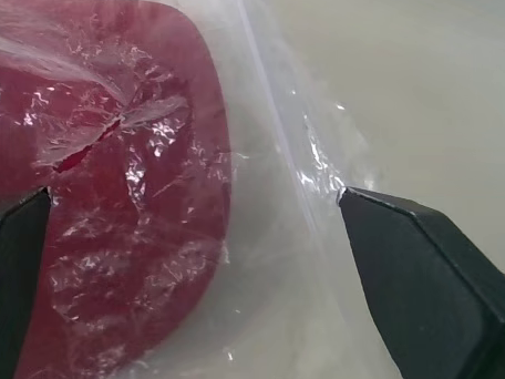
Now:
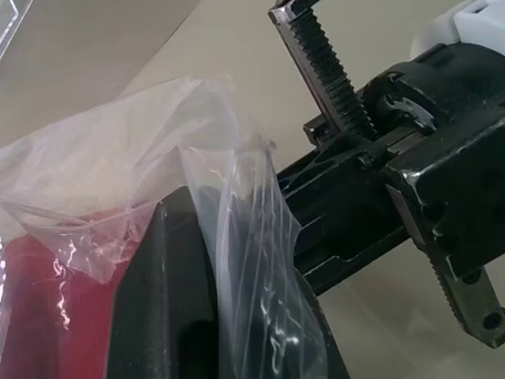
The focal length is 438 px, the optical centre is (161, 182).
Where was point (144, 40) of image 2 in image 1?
out of view
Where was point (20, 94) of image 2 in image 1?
out of view
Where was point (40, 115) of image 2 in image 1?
out of view
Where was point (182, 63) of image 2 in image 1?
out of view
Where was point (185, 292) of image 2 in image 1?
on the gripper
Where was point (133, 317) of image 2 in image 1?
on the gripper
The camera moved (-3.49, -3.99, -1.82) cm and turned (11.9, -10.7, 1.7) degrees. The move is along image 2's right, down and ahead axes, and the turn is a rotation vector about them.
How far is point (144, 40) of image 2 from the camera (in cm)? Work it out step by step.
Same point in image 1: out of view, so can't triangulate
Estimated depth ~ 30.0 cm
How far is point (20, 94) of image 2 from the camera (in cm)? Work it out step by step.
Same point in image 1: out of view, so can't triangulate
Estimated depth ~ 28.8 cm
